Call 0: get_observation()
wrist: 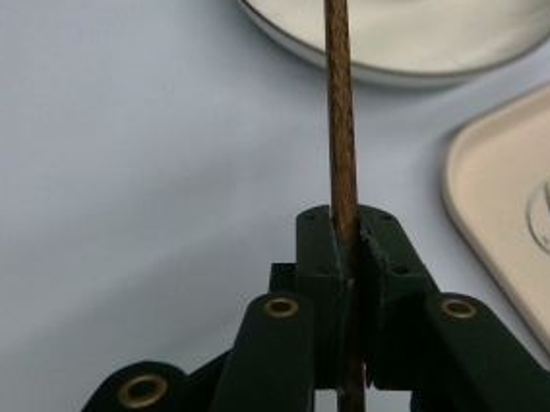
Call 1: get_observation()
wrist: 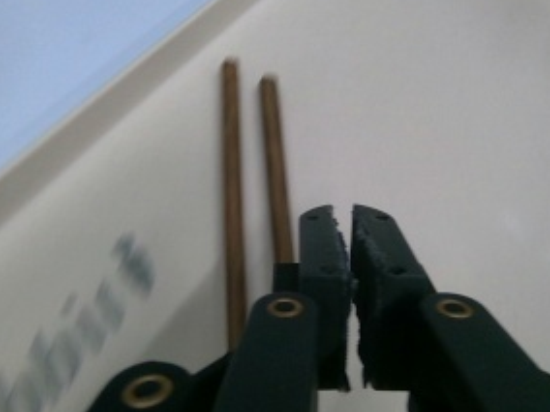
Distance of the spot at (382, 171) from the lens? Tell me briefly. 16 centimeters, roughly.
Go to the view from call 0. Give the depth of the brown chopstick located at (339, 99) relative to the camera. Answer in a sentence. It's roughly 10 centimeters from the lens.
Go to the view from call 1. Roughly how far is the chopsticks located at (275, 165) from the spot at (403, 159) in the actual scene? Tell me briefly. Roughly 5 centimeters.
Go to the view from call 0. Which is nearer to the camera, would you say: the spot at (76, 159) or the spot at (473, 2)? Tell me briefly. the spot at (76, 159)
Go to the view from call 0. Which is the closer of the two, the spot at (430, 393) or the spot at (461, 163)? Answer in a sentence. The spot at (430, 393) is closer.
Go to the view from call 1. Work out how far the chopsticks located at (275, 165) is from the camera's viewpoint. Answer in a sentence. The chopsticks located at (275, 165) sit about 16 centimeters away.
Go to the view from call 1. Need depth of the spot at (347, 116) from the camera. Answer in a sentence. It's about 18 centimeters away.
